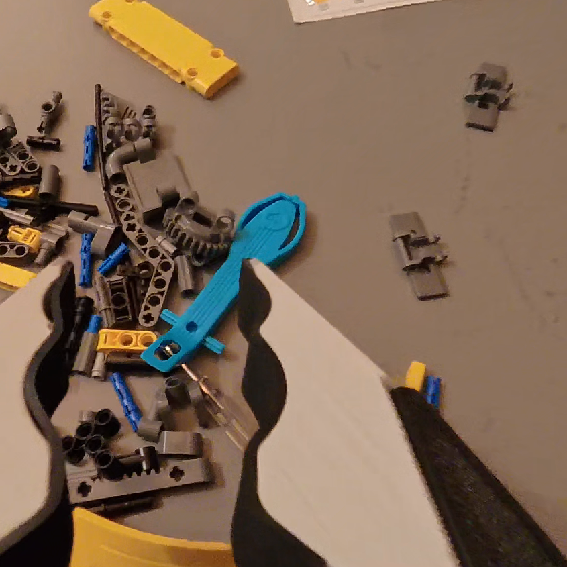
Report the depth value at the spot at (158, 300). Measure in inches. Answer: 8.2 in.
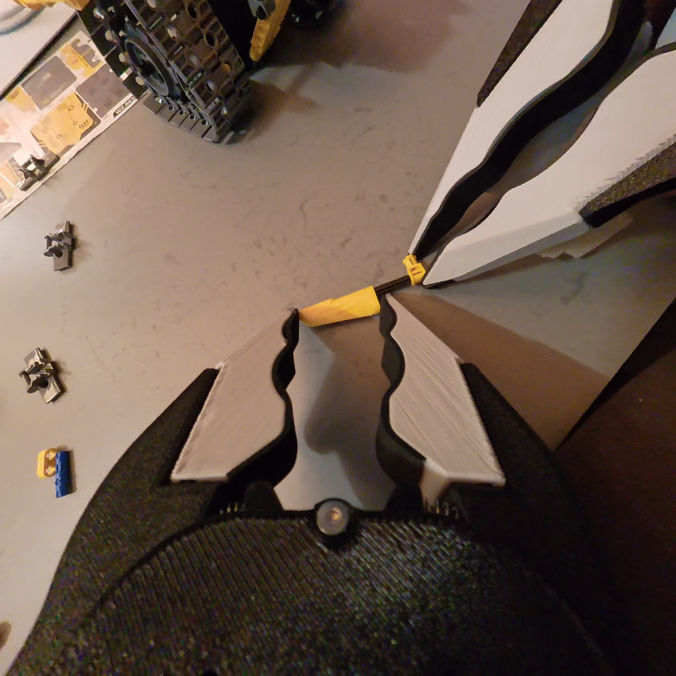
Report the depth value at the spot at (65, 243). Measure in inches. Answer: 7.7 in.
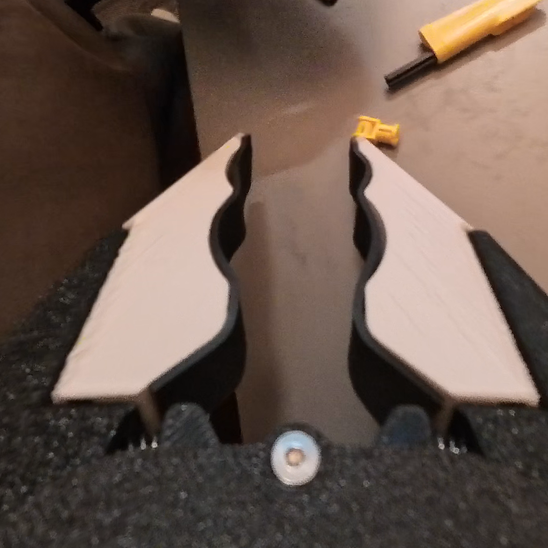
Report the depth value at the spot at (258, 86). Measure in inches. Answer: 6.7 in.
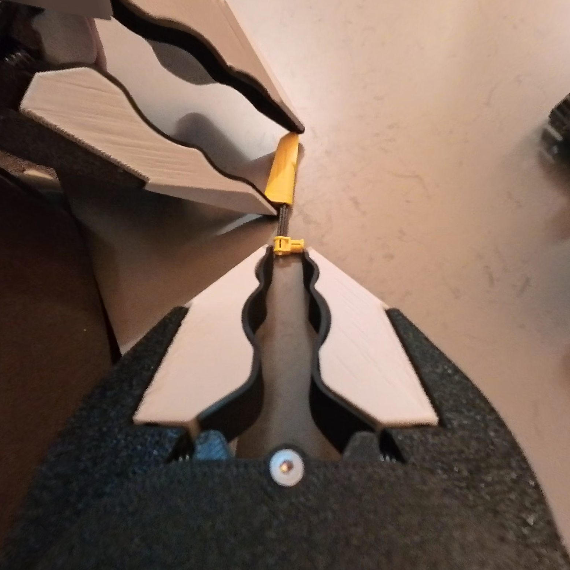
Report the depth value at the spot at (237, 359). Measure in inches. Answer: 3.1 in.
